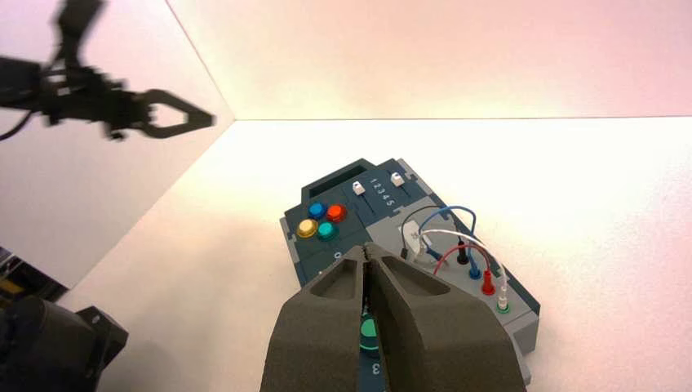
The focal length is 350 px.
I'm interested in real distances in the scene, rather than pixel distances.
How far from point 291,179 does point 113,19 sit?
520 millimetres

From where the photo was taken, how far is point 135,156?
2.697 feet

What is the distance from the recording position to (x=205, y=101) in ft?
3.174

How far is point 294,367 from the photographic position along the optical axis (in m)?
0.069

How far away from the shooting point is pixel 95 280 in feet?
2.400

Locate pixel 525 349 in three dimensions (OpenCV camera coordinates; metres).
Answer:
(0.201, 0.164, 0.374)

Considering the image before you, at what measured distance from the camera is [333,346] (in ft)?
0.231

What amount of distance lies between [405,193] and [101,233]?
27.46 inches

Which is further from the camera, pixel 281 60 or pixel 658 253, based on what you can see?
pixel 281 60

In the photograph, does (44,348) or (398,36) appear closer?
(44,348)

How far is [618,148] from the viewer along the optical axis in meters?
0.542

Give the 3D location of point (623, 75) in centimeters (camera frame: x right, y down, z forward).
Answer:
(44.0, -19.1, 53.6)

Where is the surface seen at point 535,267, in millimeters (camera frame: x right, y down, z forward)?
(256, 92, 454)

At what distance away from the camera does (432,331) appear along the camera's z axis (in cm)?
7.3

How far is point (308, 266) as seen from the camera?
0.466m

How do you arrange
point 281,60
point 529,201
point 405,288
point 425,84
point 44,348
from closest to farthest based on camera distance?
1. point 405,288
2. point 44,348
3. point 529,201
4. point 425,84
5. point 281,60

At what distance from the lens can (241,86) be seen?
0.935 m

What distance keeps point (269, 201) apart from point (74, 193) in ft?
1.344

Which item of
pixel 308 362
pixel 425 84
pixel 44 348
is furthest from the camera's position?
pixel 425 84

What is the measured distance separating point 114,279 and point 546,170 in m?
0.844

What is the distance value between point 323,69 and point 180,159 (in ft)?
1.498

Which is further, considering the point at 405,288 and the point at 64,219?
the point at 64,219

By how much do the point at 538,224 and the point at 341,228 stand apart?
0.284m
